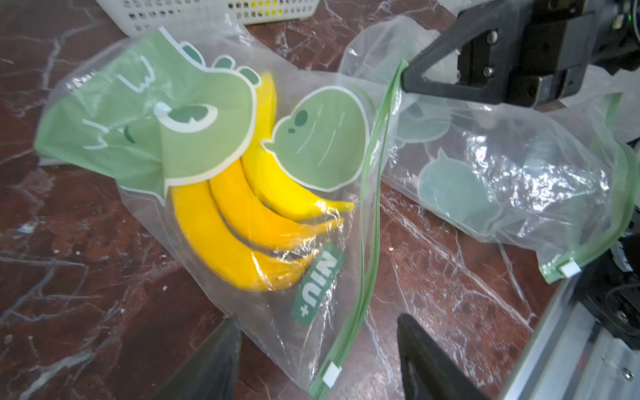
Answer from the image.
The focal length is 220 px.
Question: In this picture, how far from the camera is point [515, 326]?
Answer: 8.9 inches

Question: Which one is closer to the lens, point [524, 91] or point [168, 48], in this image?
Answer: Point [524, 91]

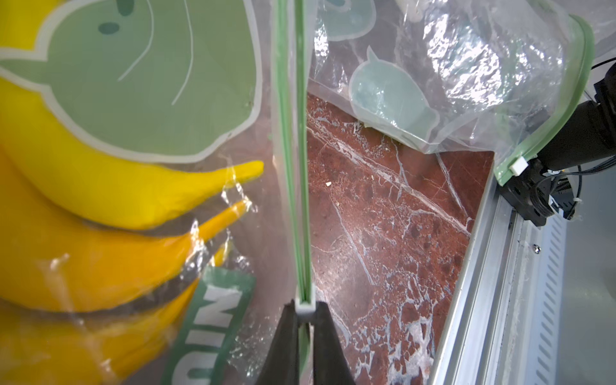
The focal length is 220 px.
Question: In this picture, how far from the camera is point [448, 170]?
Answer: 9.2 inches

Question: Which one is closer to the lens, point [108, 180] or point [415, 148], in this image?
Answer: Point [108, 180]

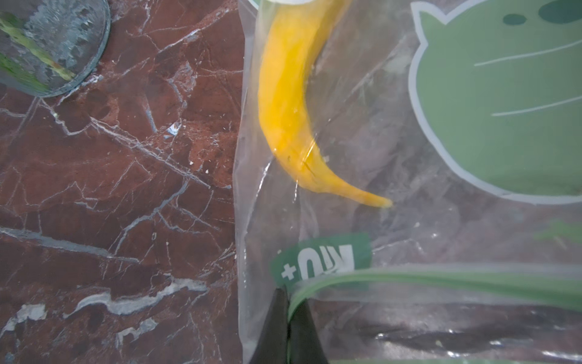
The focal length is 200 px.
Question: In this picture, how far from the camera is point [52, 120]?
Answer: 7.7 inches

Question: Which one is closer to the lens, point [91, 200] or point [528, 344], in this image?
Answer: Point [528, 344]

